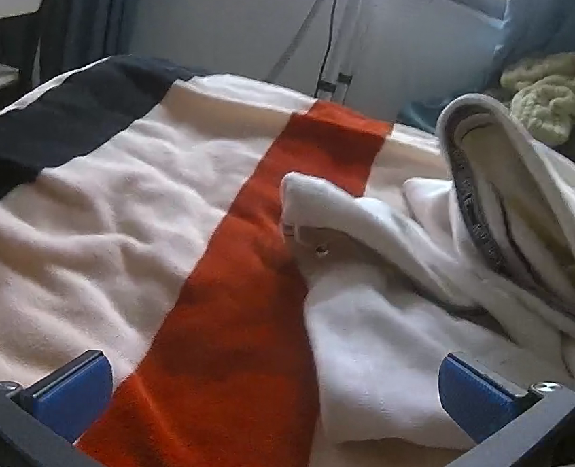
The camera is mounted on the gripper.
- d_depth(the point at (557, 30), the point at (319, 368)) (inches): 44.5
- the point at (501, 330) depth estimate (inches): 12.5
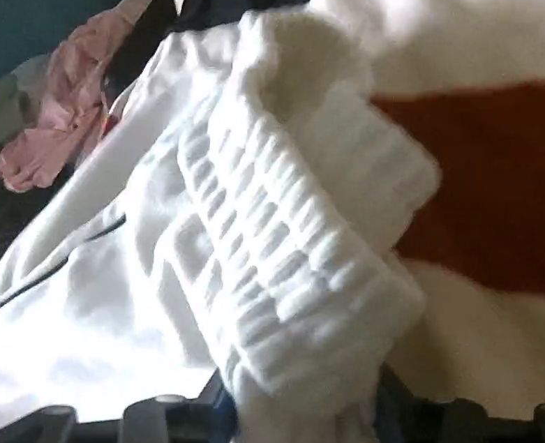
- d_depth(the point at (396, 118), the point at (451, 288)) (inches): 2.9
- the point at (404, 102) depth estimate (inches): 9.5
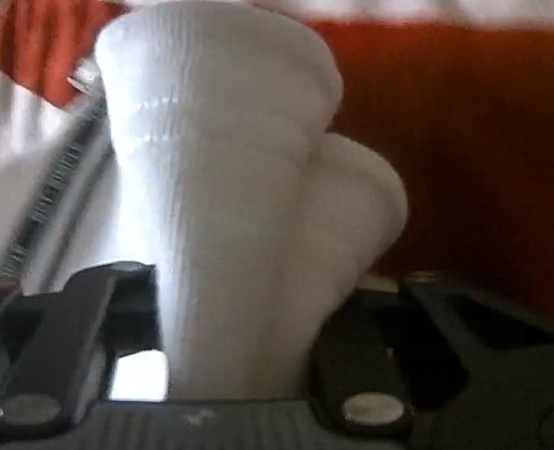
- d_depth(the point at (48, 59), the point at (398, 108)) (inches): 8.9
- the point at (387, 20) depth estimate (inches): 8.3
